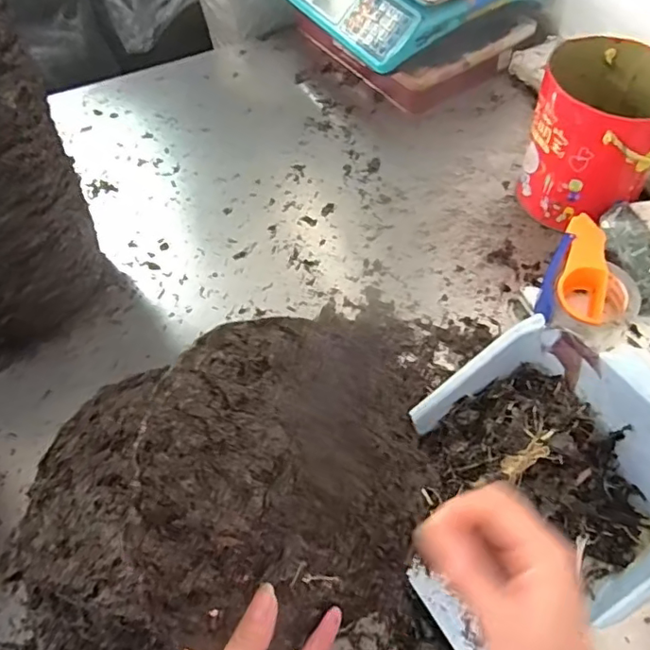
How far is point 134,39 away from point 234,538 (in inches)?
62.12

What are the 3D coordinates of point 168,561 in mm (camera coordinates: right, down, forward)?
(-79, 121, 285)

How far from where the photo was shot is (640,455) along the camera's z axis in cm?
48.0

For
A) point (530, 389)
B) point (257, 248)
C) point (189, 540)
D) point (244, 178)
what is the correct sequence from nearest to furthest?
point (189, 540), point (530, 389), point (257, 248), point (244, 178)

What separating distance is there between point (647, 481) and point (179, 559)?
42.9cm

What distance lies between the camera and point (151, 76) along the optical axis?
1053 millimetres

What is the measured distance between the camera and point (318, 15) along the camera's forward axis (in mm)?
943

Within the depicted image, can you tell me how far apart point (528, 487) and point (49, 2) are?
1.528m

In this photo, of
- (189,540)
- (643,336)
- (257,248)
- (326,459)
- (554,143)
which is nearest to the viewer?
(189,540)

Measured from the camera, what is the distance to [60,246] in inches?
26.06

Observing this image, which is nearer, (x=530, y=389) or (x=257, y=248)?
(x=530, y=389)

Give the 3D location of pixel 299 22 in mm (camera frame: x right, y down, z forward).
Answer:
(-47, -587, 1070)

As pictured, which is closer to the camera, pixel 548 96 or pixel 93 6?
pixel 548 96

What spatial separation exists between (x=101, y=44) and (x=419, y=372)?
1389mm

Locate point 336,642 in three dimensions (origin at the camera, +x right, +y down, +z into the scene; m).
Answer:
(0.012, 0.285, 0.485)

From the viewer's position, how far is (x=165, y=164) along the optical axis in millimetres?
892

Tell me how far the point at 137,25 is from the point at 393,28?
0.963m

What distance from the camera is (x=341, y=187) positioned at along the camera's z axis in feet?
2.743

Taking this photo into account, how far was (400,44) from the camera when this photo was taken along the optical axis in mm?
833

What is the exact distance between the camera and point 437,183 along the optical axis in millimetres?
817

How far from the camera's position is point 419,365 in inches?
25.15

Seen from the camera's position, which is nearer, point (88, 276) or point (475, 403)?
point (475, 403)

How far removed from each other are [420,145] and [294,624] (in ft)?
2.479
